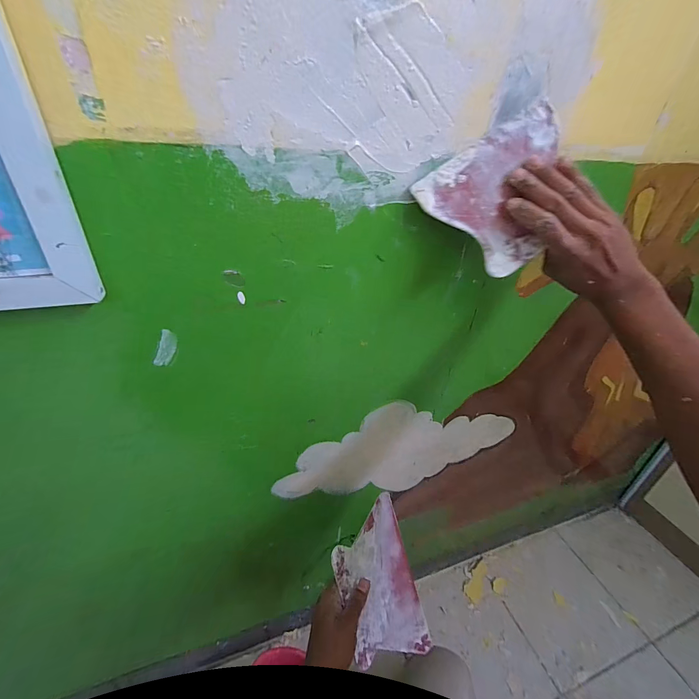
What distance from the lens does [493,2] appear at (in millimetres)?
295

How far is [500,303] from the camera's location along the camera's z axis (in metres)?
0.487

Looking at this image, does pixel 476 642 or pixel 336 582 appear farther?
pixel 476 642

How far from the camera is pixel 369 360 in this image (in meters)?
0.462

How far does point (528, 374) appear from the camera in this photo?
61.6cm

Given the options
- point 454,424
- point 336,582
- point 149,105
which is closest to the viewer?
point 149,105

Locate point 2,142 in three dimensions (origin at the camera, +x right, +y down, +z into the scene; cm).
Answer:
(-23.5, -14.0, 22.8)

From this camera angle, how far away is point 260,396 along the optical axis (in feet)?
1.426

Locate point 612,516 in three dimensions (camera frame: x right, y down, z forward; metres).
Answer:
(0.859, 0.546, 1.103)

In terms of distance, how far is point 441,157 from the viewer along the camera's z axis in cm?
35.1

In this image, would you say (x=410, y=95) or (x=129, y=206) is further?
(x=410, y=95)

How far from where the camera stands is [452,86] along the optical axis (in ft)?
1.051

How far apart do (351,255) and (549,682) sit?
1060mm

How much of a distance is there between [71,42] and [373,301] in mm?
322

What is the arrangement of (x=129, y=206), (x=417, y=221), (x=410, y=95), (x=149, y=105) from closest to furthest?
1. (x=149, y=105)
2. (x=129, y=206)
3. (x=410, y=95)
4. (x=417, y=221)

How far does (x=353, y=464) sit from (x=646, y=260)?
0.591m

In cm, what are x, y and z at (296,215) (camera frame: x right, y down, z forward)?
(-5.3, -13.3, 33.5)

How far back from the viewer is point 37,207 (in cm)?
25.1

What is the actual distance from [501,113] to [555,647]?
1142mm

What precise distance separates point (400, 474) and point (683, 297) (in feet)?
2.091

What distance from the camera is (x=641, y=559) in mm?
1006

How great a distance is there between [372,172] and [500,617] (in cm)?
110.1

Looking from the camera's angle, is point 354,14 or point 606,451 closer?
point 354,14
